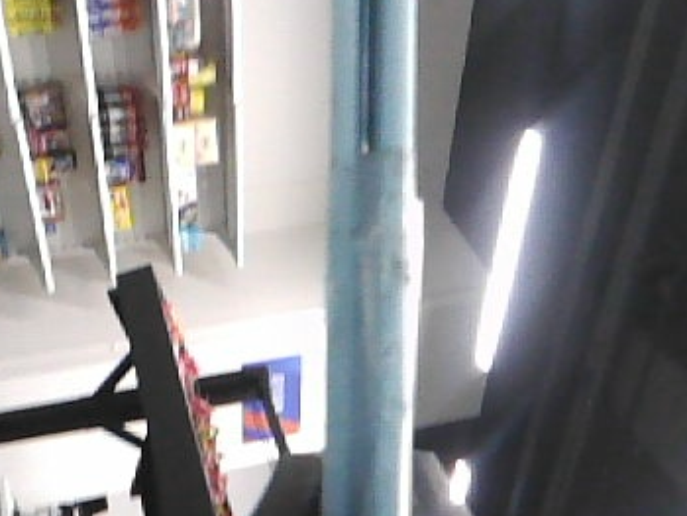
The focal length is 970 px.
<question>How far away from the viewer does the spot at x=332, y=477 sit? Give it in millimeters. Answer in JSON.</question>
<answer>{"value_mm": 106}</answer>
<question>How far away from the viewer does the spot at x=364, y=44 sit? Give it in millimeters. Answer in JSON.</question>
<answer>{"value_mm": 105}</answer>
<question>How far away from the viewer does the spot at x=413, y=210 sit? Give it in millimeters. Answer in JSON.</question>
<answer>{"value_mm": 109}</answer>
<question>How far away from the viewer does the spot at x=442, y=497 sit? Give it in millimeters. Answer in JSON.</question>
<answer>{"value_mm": 103}</answer>
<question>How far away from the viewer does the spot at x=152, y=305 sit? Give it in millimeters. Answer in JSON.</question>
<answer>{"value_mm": 2595}</answer>
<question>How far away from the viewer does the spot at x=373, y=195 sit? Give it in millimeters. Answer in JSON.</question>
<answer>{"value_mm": 105}</answer>
